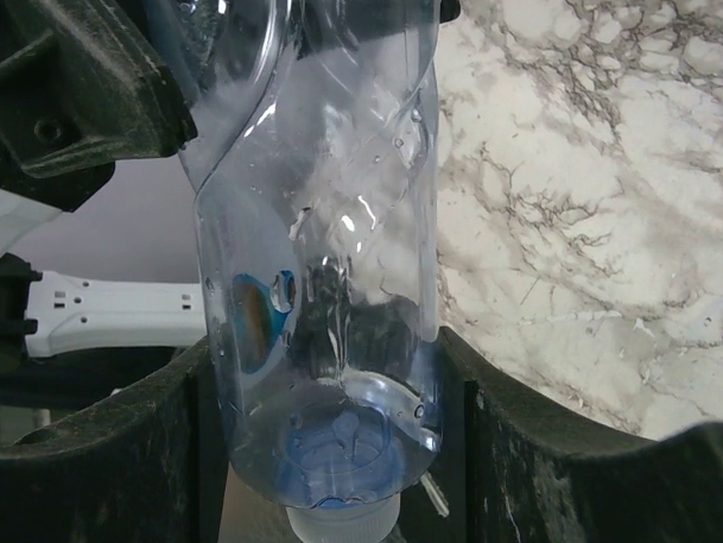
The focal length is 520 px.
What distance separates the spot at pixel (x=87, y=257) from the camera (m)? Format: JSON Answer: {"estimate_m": 0.718}
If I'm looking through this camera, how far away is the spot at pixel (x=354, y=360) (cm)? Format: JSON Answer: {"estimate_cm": 10.8}
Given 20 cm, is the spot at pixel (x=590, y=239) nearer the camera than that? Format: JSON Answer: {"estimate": false}
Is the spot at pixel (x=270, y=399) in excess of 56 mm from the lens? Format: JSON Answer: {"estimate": true}
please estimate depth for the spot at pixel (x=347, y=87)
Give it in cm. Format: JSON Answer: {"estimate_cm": 9.7}
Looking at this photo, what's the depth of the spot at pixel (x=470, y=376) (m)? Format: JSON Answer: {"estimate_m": 0.102}
